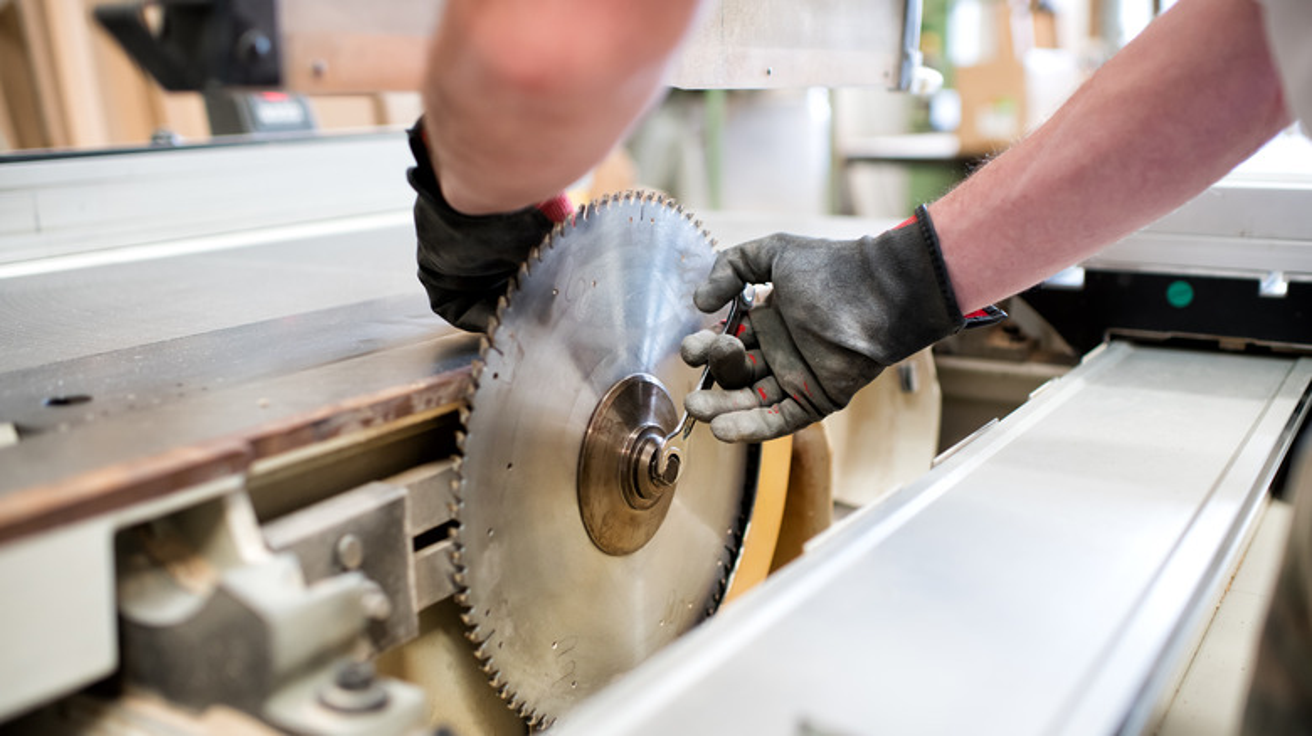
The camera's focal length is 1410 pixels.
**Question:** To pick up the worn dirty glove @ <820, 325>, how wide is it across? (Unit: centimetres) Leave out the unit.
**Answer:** 10.6

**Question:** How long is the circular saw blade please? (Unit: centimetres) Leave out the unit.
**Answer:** 31.1

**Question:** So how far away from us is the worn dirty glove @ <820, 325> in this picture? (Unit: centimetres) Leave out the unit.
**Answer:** 84.4

